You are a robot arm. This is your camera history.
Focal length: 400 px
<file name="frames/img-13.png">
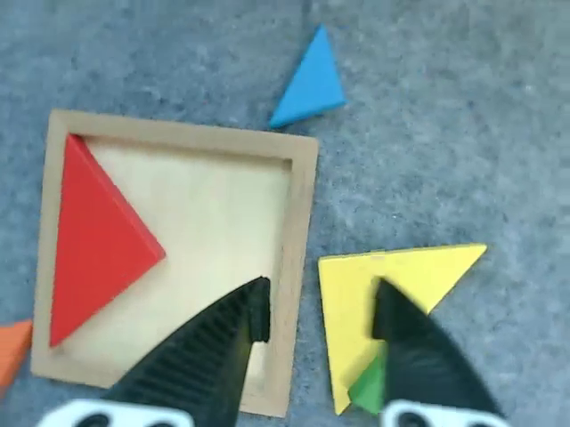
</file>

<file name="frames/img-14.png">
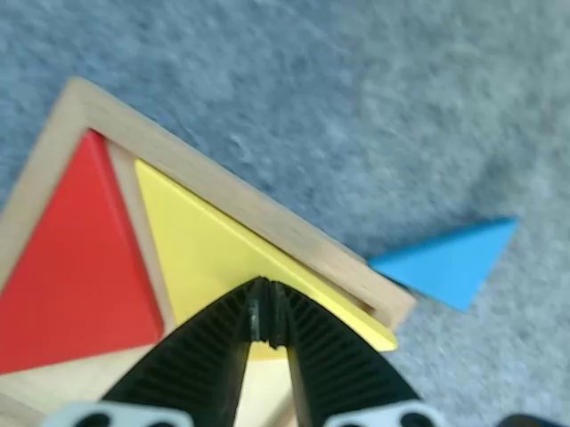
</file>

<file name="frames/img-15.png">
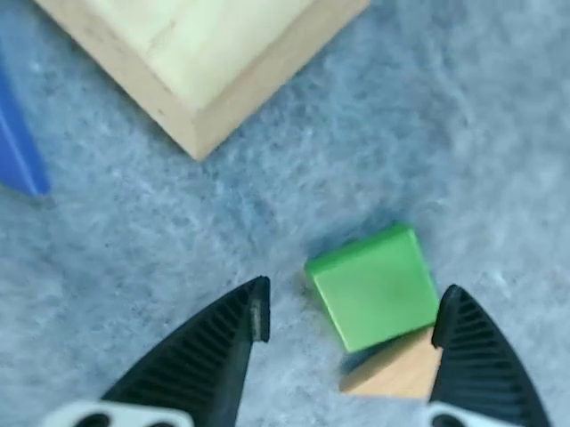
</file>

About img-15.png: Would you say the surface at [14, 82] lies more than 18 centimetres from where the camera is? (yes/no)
no
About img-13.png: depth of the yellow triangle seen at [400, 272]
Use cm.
16.5 centimetres.
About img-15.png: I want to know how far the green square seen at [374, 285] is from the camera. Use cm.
Around 12.5 centimetres.
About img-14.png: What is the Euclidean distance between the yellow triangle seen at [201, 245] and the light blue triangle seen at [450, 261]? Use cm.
7.6 centimetres
